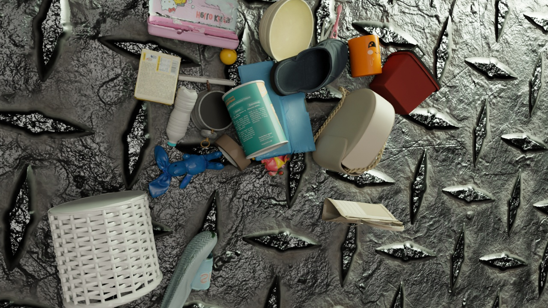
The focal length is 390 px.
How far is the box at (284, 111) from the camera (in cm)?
94.6
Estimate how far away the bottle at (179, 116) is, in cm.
88.1
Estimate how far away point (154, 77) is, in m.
0.831
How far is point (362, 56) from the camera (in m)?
0.999
